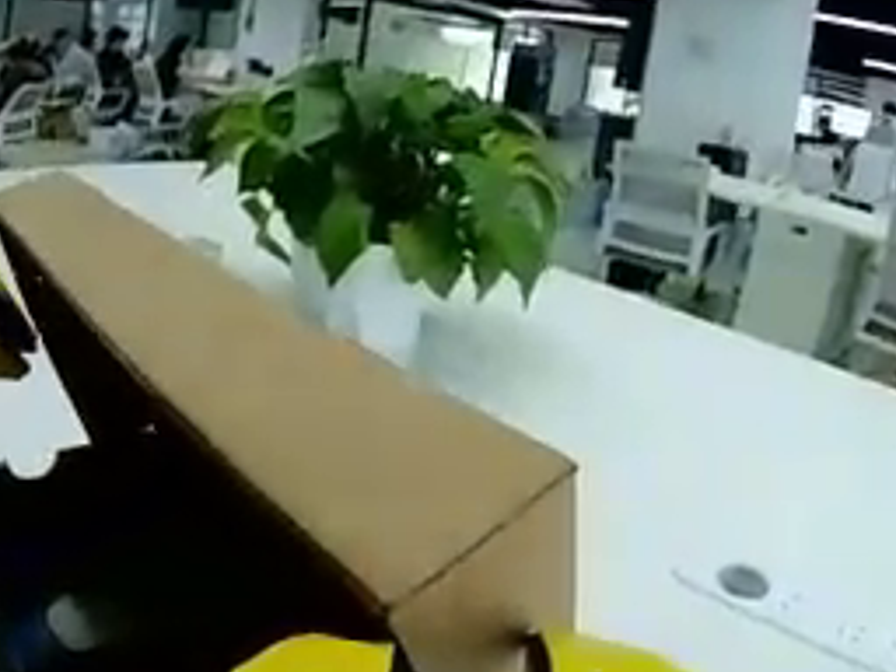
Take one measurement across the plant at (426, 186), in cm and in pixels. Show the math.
Real size ≈ 36.5 cm
Edges: (197, 148), (556, 208)
Size in the image = √((556 - 197)² + (208 - 148)²) = 364 px
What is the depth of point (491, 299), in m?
1.037
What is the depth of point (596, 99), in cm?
561.5
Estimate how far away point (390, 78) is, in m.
0.655
